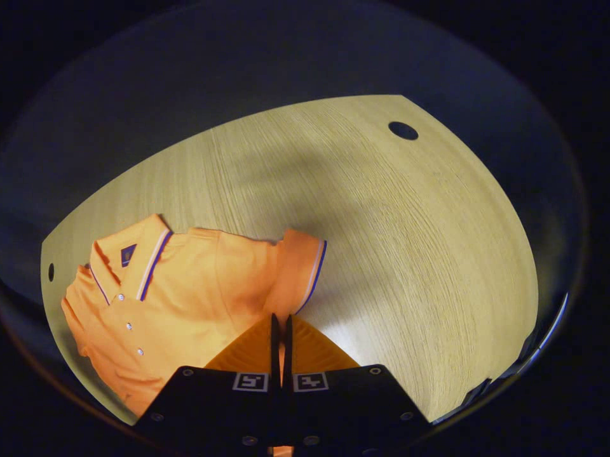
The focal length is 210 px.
Depth to the point at (239, 154), please. [meters] Digits only.
0.264
How far away does the orange polo shirt at (175, 298) sit from the point where this was shot, in meters? Digits only.
0.182
Between the point at (305, 384) and the point at (293, 280), how much farther out is the latter, in meters? Digits only.
0.106
Please tell me the depth of the wooden table at (410, 222) as seen from the camera. [meters] Digits only.
0.213
is the point at (318, 342) nearer to camera compared to the point at (222, 310)
Yep
I'm wondering how far the orange polo shirt at (175, 298) is from the wooden table at (410, 222). [meters] Digits only.
0.284
